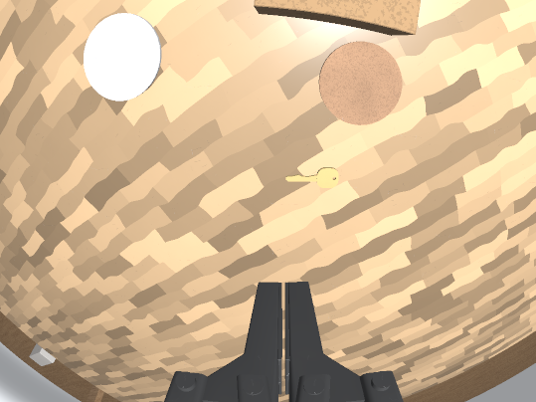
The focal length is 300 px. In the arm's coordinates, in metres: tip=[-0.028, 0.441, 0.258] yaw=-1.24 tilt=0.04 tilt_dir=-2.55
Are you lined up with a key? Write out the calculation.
Key: pixel (320, 177)
Spot straight below the gripper: (280, 121)
Error right in the picture ≈ 0.042 m
Error up in the picture ≈ -0.061 m
Picture right, in the arm's axes = (cos(yaw), sin(yaw)) = (cos(-1.24), sin(-1.24)) = (0.325, -0.946)
Picture up, in the arm's axes = (-sin(yaw), cos(yaw)) = (0.946, 0.325)
Move = error right × picture right + error up × picture up = 0.042 × (0.325, -0.946) + (-0.061) × (0.946, 0.325) = (-0.044, -0.060) m
New position = tip + move = (-0.028, 0.441) + (-0.044, -0.060) = (-0.072, 0.381) m
Length of the move = √((-0.044)² + (-0.060)²) = 0.074 m
Lined up (within 0.02 m)? 0.074 ≥ 0.02, so no
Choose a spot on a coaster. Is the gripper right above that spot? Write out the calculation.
Coaster: pixel (360, 83)
Spot straight below the gripper: (280, 121)
Error right in the picture ≈ 0.079 m
Error up in the picture ≈ 0.042 m
Picture right, in the arm's axes = (cos(yaw), sin(yaw)) = (cos(-1.24), sin(-1.24)) = (0.325, -0.946)
Picture up, in the arm's axes = (-sin(yaw), cos(yaw)) = (0.946, 0.325)
Move = error right × picture right + error up × picture up = 0.079 × (0.325, -0.946) + 0.042 × (0.946, 0.325) = (0.065, -0.061) m
New position = tip + move = (-0.028, 0.441) + (0.065, -0.061) = (0.037, 0.380) m
Length of the move = √(0.065² + (-0.061)²) = 0.089 m
Lined up (within 0.02 m)? 0.089 ≥ 0.02, so no
